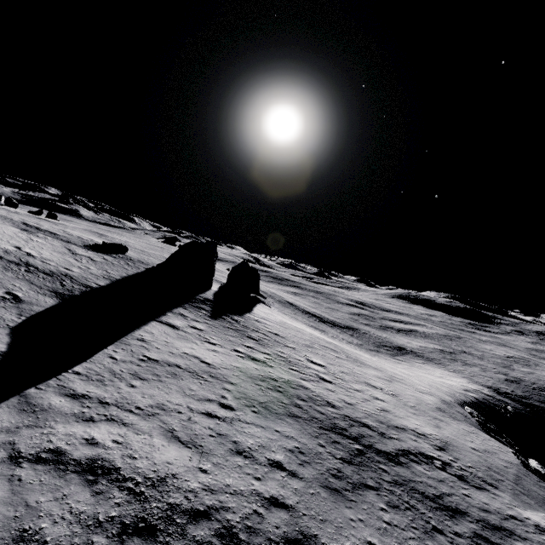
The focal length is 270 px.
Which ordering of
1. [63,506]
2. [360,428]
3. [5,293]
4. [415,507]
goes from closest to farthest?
[63,506], [415,507], [360,428], [5,293]

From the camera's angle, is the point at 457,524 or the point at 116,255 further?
the point at 116,255

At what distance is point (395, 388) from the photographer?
74.1 ft

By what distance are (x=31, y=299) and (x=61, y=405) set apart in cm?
1001

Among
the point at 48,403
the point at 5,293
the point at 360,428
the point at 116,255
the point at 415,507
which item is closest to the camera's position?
the point at 48,403

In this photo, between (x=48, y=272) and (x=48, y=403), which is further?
(x=48, y=272)

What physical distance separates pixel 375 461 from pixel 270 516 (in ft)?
20.1

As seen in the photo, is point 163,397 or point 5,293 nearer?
point 163,397

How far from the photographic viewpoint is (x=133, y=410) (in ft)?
33.1

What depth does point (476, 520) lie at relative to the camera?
10094mm

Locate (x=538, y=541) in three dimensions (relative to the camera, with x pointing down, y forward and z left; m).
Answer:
(9.88, 10.02, -9.79)

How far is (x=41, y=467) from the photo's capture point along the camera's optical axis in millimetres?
7027

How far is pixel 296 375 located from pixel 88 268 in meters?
21.4

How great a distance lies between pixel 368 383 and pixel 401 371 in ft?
72.6

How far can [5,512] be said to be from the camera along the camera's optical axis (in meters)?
5.86

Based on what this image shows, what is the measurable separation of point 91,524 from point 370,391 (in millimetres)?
17675

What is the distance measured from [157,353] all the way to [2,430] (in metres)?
7.26

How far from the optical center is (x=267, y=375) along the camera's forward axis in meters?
16.4

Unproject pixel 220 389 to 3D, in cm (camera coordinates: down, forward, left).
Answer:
(569, 1324, 254)

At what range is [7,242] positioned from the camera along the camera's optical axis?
23188mm

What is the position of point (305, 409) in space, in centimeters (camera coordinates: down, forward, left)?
(700, 1395, -168)

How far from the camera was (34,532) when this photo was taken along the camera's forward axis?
18.6 ft

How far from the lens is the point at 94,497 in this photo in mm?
6680
